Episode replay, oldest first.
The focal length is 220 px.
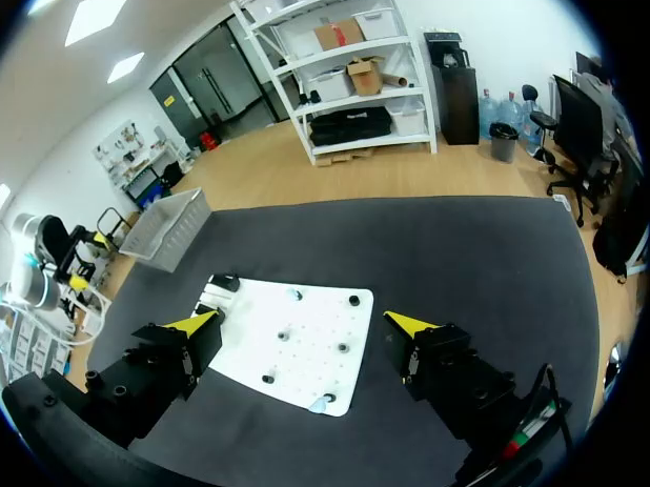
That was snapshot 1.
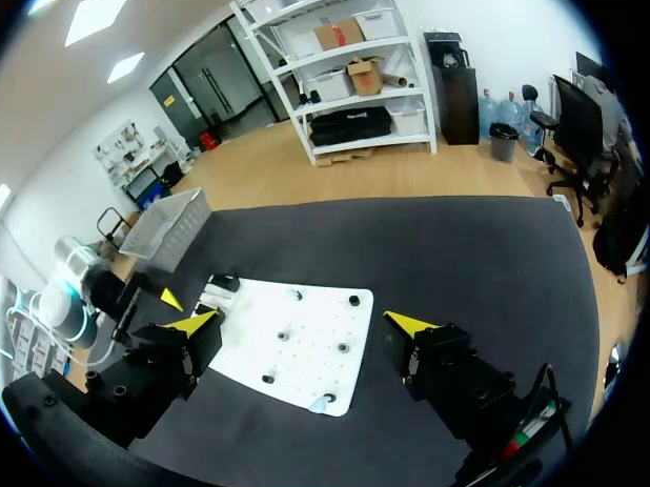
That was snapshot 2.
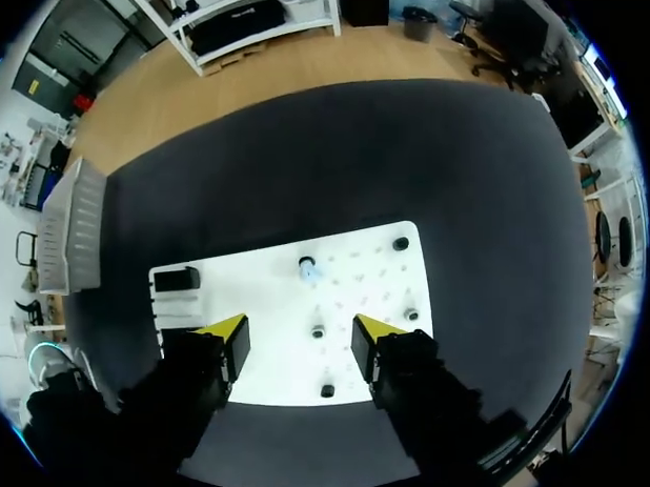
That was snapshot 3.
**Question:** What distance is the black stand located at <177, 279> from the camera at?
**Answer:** 0.6 feet

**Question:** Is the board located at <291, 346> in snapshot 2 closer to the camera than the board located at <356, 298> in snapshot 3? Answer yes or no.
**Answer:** no

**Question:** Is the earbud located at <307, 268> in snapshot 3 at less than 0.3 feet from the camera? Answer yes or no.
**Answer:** no

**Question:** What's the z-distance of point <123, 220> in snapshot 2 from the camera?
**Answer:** 7.5 feet

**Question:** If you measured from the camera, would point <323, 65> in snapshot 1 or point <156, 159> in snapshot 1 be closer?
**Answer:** point <323, 65> in snapshot 1

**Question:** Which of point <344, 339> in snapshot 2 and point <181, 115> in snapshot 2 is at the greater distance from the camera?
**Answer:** point <181, 115> in snapshot 2

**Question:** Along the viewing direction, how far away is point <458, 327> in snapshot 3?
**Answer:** 0.6 feet

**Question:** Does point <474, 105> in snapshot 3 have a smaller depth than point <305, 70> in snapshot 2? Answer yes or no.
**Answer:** yes

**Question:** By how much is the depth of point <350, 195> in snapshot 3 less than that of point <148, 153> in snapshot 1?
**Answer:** 9.3 feet

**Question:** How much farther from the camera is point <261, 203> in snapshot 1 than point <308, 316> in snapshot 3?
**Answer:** 5.6 feet

